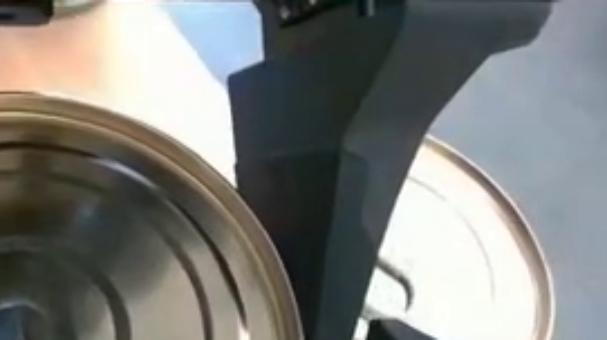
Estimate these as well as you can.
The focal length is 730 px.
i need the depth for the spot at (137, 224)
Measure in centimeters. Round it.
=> Roughly 11 centimeters from the viewpoint.
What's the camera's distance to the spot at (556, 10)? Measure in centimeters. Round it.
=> It's about 234 centimeters away.
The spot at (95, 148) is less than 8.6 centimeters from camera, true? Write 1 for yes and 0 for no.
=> 0
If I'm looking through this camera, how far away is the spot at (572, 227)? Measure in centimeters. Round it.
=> 186 centimeters.
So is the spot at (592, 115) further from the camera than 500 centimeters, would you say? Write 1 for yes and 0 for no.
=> 0
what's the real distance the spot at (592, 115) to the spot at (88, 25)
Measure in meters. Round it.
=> Roughly 2.02 meters in a straight line.
